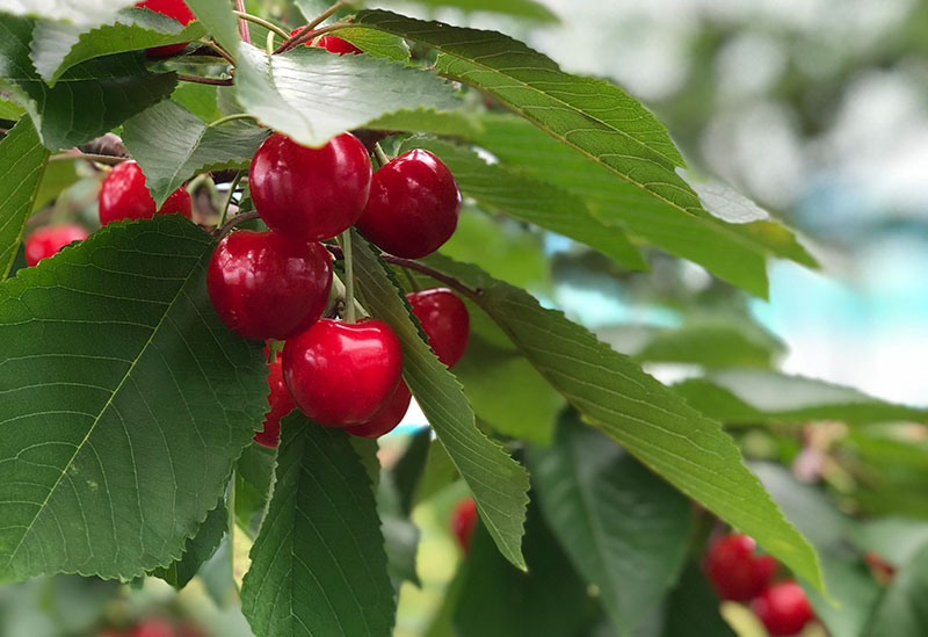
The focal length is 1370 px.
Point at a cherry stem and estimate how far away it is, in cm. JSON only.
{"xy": [348, 276], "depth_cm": 26.0}
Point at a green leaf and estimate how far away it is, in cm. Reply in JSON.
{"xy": [642, 415], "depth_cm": 29.0}
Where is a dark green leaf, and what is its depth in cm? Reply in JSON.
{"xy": [449, 412], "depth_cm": 24.9}
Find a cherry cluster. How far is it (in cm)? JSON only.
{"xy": [756, 584], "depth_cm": 51.5}
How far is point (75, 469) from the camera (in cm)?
24.3
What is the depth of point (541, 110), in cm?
25.4
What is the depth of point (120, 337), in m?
0.250
